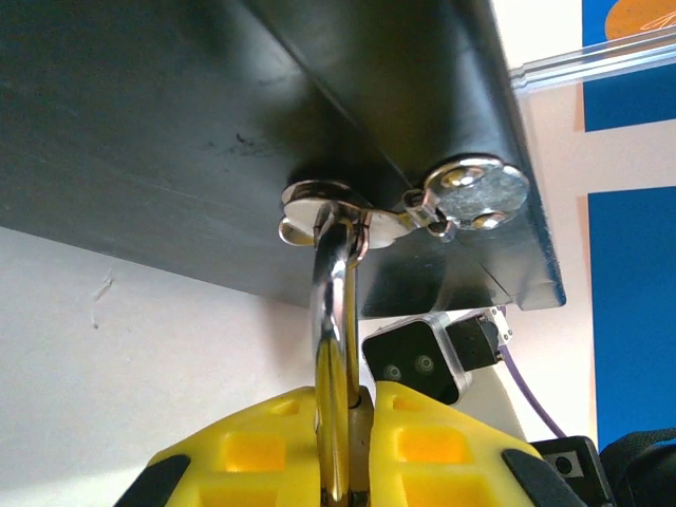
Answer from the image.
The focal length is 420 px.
Estimate the real-world distance between the spot at pixel (271, 280) and the latch at (316, 201). Reply in plain English. -> As the crow flies, the spot at pixel (271, 280) to the latch at (316, 201) is 64mm.
How far does the camera sit from the latch at (316, 201)? Reply in plain English. -> The latch at (316, 201) sits 74mm from the camera.
Which one is less deep in the scene, the spot at pixel (158, 228) or the spot at pixel (477, 270)? Reply in plain English. -> Out of the spot at pixel (158, 228) and the spot at pixel (477, 270), closest to the camera is the spot at pixel (158, 228).
I want to know how far the spot at pixel (180, 337) is from the camera. Reply in plain English. -> The z-distance from the camera to the spot at pixel (180, 337) is 132mm.
Is the spot at pixel (271, 280) nearer to the point the photo was taken from than the spot at pixel (640, 429)? -> yes
Depth of the spot at pixel (491, 389) from the viewer? Reply in plain English. -> Looking through the camera, the spot at pixel (491, 389) is about 187mm away.
What is the Euclidean distance between the spot at pixel (477, 270) and the spot at pixel (158, 228)? Reply in plain English. -> Straight-line distance, the spot at pixel (477, 270) to the spot at pixel (158, 228): 95mm.
